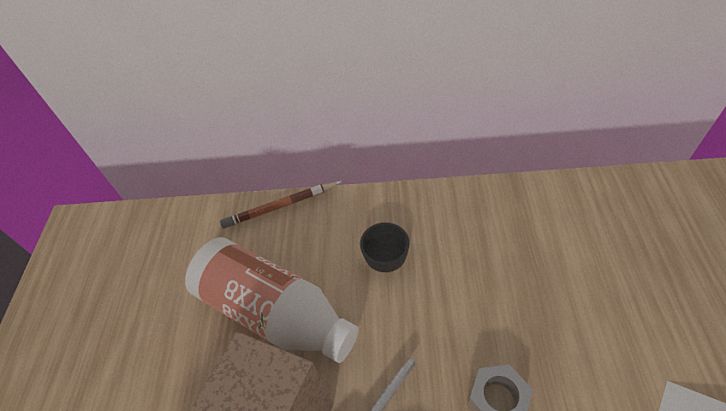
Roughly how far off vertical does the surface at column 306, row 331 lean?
46°
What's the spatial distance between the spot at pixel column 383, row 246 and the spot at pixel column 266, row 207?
12.2 cm
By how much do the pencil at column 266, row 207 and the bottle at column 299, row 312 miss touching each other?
4.1 cm
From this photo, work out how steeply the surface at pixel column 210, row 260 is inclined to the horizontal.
7°
